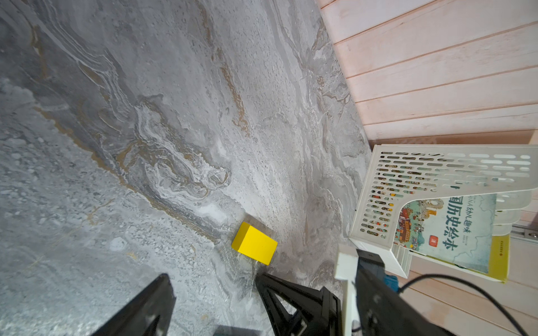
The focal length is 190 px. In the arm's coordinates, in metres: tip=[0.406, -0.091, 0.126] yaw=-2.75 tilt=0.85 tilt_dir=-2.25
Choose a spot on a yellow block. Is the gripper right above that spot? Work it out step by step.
Yellow block: at (253, 244)
Spot straight below the gripper: (179, 221)
Gap right in the image ~ 0.076 m
Gap up in the image ~ -0.041 m
Image right, in the arm's axes = (cos(yaw), sin(yaw)) = (cos(-2.75), sin(-2.75)) = (-0.924, -0.382)
Image up, in the arm's axes = (-sin(yaw), cos(yaw)) = (0.382, -0.924)
Move = gap right * image right + gap up * image up = 0.076 * (-0.924, -0.382) + (-0.041) * (0.382, -0.924) = (-0.086, 0.009) m
New position = tip + move = (0.406, -0.091) + (-0.086, 0.009) = (0.320, -0.082) m
Length of the move = sqrt((-0.086)**2 + 0.009**2) = 0.086 m
Lined up (within 0.02 m)? 0.086 >= 0.02, so no
